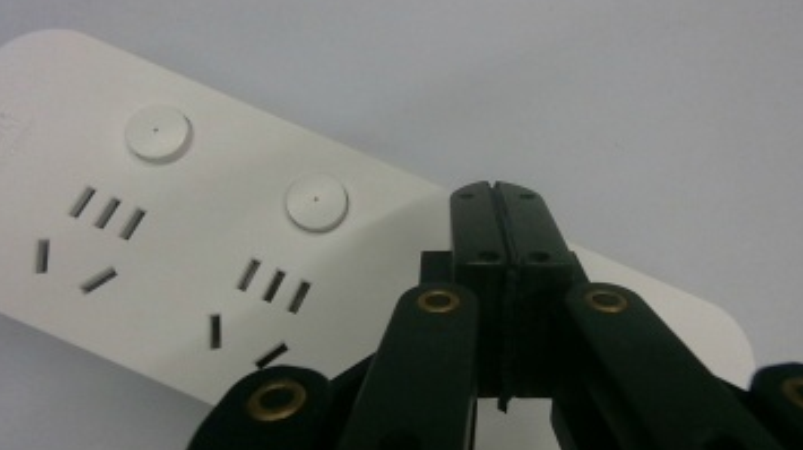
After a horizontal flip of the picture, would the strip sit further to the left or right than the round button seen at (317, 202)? Right.
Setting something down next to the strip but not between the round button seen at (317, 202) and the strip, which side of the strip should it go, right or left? Left.
